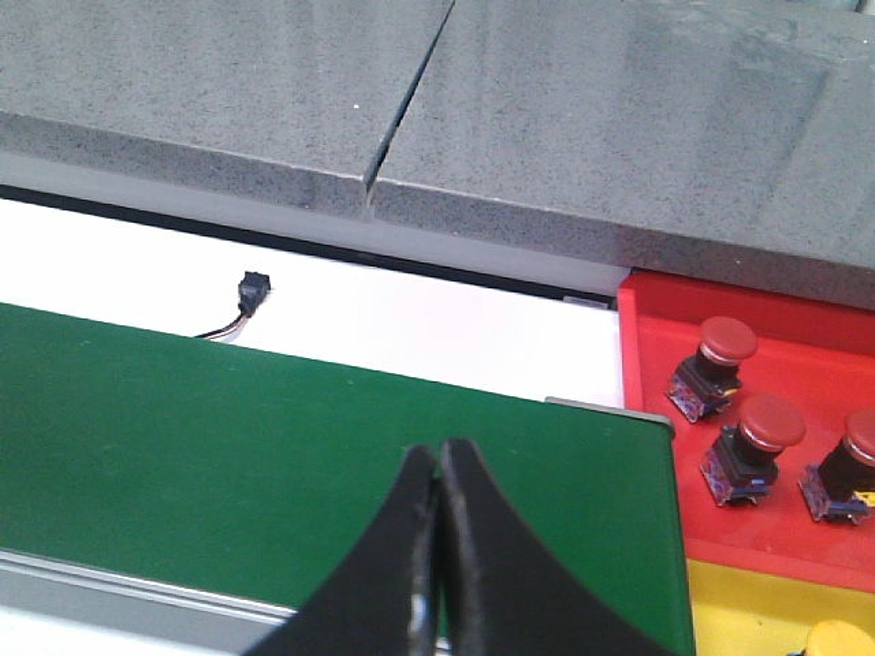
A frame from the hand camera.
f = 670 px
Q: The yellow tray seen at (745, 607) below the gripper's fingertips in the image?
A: yes
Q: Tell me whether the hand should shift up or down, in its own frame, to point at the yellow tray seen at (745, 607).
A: down
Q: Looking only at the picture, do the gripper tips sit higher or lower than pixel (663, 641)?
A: higher
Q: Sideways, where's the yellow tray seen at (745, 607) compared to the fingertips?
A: 17.7cm right
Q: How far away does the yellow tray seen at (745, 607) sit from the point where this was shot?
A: 39.6cm
